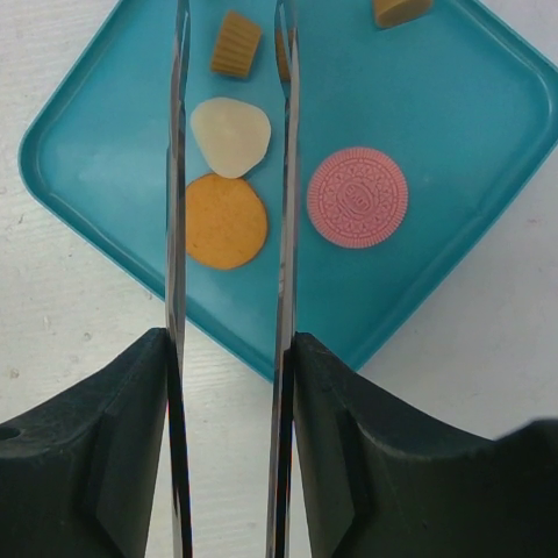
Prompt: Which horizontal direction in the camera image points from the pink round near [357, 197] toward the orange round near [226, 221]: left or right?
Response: left

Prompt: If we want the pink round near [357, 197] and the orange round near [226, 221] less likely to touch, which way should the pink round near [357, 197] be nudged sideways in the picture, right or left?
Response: right

